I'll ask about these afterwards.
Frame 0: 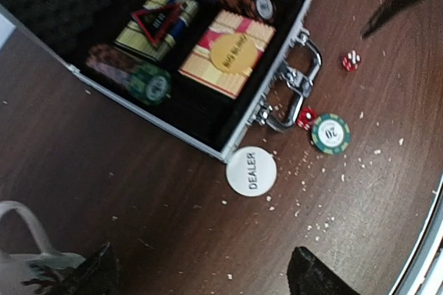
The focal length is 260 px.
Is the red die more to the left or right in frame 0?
right
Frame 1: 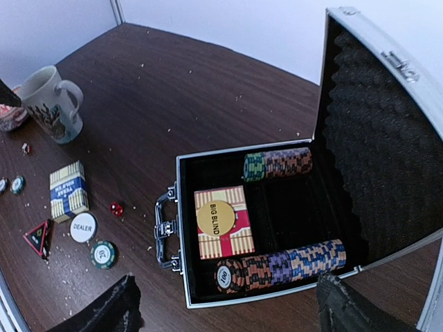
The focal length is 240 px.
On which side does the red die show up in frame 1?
left
